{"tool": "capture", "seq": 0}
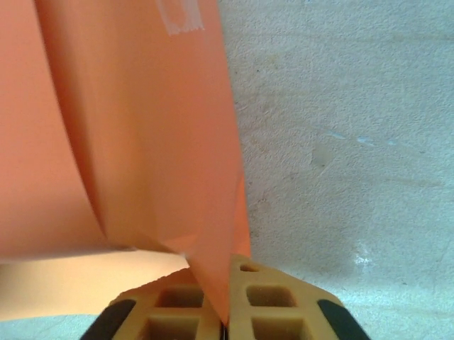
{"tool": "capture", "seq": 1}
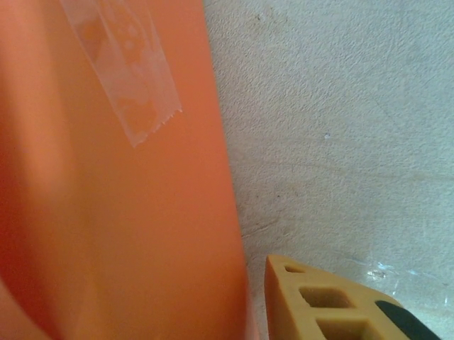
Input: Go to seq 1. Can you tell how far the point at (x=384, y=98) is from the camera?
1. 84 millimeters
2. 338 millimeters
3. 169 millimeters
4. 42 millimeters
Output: 1.
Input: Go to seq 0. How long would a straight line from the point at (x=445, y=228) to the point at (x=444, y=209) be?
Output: 6 millimeters
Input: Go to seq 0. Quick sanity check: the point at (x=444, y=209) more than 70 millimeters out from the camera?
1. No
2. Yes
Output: 2.
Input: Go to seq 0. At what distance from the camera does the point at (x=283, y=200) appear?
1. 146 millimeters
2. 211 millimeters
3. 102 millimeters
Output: 3.
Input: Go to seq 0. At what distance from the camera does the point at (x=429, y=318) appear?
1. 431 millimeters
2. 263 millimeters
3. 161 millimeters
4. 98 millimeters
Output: 4.
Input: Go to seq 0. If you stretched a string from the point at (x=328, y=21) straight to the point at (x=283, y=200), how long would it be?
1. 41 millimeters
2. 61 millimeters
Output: 2.
